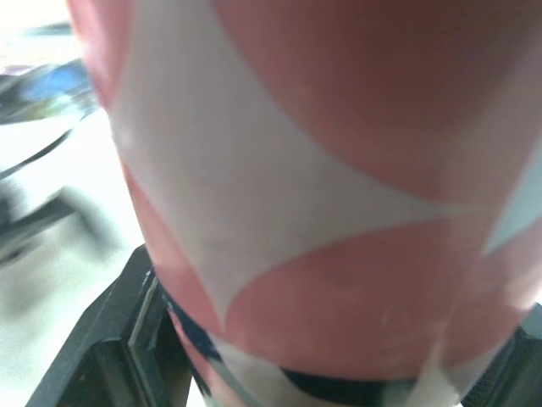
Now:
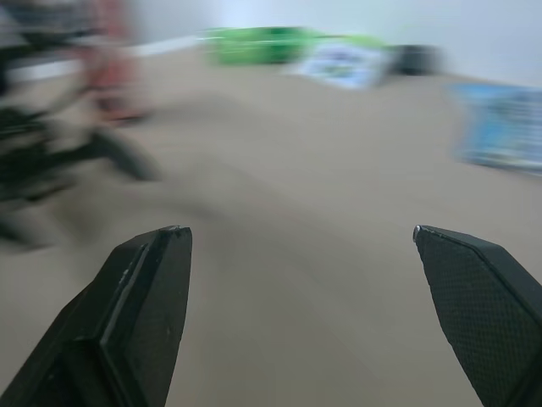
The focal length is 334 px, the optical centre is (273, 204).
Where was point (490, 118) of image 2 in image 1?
out of view
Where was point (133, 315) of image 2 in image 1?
on the gripper
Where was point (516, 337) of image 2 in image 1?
on the gripper
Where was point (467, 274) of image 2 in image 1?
on the gripper
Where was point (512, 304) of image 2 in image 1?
on the gripper
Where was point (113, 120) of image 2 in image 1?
hidden
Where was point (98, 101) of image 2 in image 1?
hidden
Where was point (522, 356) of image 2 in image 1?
on the gripper
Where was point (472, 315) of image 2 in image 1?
on the gripper
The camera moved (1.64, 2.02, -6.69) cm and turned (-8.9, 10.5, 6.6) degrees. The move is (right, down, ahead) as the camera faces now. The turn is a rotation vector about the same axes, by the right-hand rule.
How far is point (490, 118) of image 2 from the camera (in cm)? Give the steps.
In image 1: out of view, so can't triangulate
Depth by eye ≈ 36.2 cm
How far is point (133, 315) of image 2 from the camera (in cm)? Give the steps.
In image 1: it moves with the camera, so can't triangulate
Depth by eye ≈ 5.9 cm
